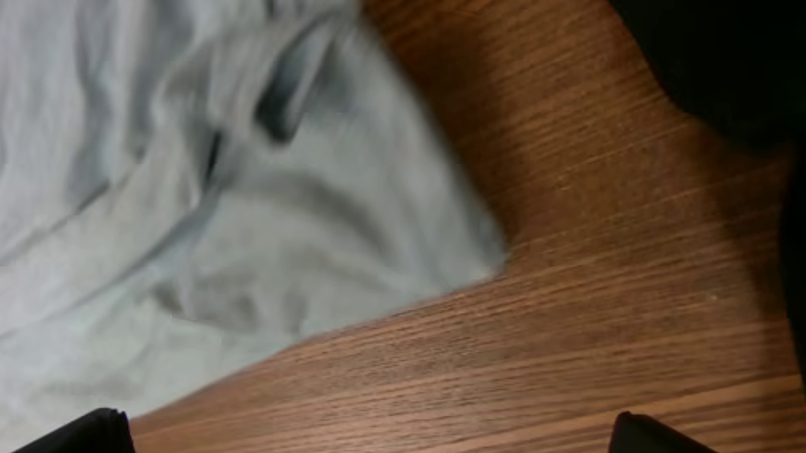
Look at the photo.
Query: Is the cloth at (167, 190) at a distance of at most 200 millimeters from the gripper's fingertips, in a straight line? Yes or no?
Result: yes
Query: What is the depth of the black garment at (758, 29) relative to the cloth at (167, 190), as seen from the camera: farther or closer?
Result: closer
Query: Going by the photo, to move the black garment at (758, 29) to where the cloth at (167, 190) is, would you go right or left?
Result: left
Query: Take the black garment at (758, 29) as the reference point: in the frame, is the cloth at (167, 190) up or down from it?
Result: down
